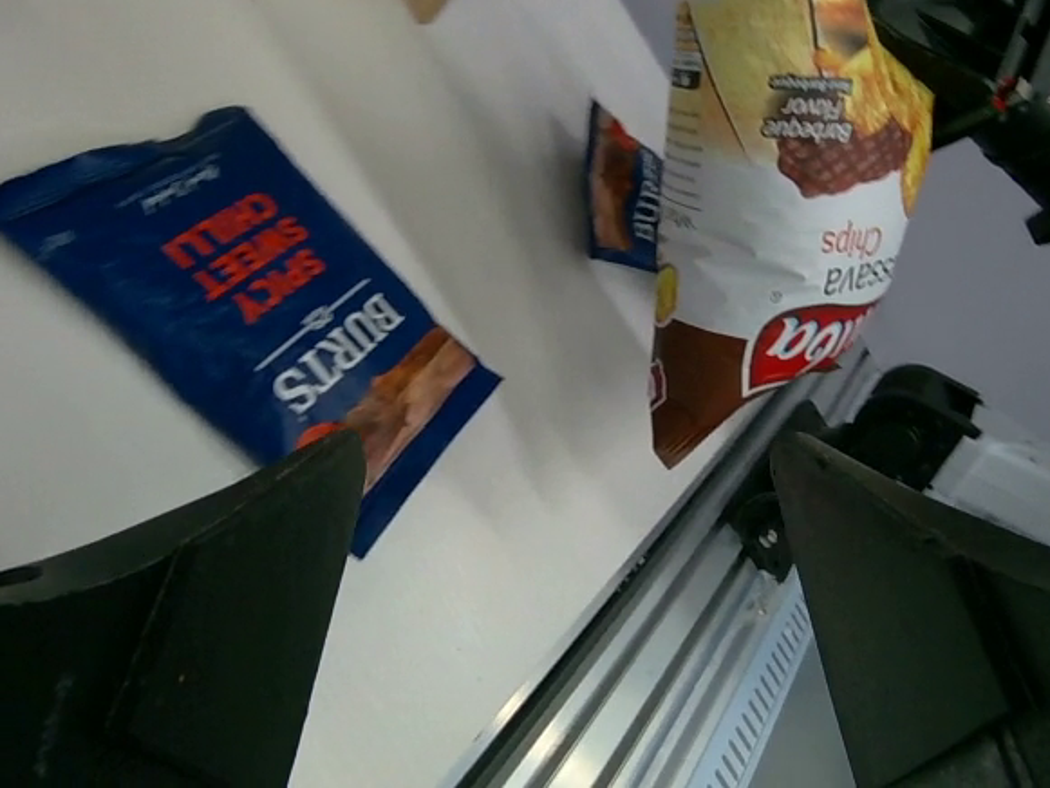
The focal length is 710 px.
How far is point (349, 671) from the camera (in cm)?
29.2
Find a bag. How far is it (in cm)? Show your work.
Position in the image: (194, 241)
Opposite edges: (99, 149), (435, 460)
Size in the image = sqrt((435 - 99)**2 + (460 - 149)**2) = 458 px
True size ~ 19.7 cm
Depth = focal length * true size / size in the image = 710 * 19.7 / 458 = 30.5 cm
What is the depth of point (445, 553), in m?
0.345
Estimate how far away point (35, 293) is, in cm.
26.8
